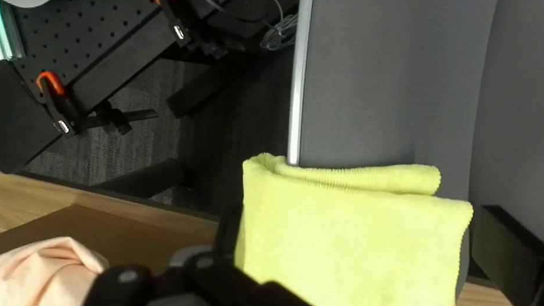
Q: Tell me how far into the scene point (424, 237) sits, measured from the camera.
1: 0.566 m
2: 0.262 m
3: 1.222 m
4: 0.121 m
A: 2: 0.262 m
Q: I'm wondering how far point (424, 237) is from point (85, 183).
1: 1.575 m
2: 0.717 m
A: 1: 1.575 m
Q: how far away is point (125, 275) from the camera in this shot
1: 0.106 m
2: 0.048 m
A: 1: 0.106 m
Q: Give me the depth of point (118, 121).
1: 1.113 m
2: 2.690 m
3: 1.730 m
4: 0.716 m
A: 4: 0.716 m
